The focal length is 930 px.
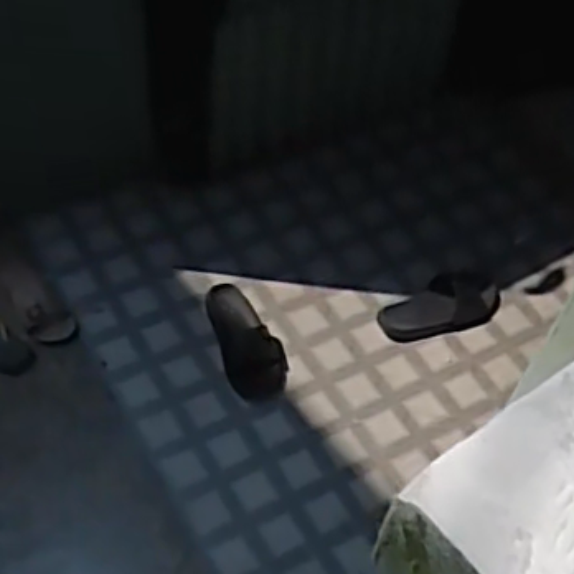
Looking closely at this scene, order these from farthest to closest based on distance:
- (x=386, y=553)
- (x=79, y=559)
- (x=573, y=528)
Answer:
(x=79, y=559)
(x=386, y=553)
(x=573, y=528)

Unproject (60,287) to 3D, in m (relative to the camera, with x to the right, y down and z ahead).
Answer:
(-0.475, 0.004, 1.919)

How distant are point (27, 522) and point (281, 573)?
0.473m

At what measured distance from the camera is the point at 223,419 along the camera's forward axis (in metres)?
1.833

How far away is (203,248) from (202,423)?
0.410 meters

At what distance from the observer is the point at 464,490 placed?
0.708 feet

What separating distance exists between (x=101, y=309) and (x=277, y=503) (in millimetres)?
547

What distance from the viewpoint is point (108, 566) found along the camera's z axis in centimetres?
164.2

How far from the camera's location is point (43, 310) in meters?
1.857

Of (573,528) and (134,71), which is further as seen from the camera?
(134,71)

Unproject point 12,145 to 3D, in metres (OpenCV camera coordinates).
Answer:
(-0.585, -0.296, 1.964)

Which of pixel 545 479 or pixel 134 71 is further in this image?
pixel 134 71

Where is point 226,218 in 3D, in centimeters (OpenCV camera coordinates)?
(-14.7, -16.0, 223.8)

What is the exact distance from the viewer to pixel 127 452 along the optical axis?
1.761 meters

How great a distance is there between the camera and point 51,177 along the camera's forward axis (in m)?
2.055

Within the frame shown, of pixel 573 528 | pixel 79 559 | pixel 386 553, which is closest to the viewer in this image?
pixel 573 528

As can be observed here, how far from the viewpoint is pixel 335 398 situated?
191.5 cm

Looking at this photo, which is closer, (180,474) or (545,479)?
(545,479)

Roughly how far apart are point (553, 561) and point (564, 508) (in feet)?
0.045

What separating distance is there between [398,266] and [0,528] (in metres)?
1.018

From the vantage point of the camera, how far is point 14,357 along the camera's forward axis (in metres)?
1.791

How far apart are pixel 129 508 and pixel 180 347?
35.9 centimetres

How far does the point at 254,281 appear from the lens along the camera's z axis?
6.762 ft
